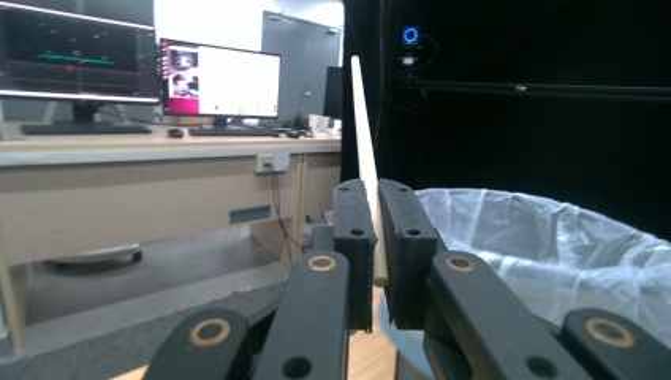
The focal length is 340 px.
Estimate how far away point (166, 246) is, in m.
2.058
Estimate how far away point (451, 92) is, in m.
1.380
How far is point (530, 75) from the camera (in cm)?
113.7
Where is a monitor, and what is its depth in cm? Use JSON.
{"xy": [220, 79], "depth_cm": 174.3}
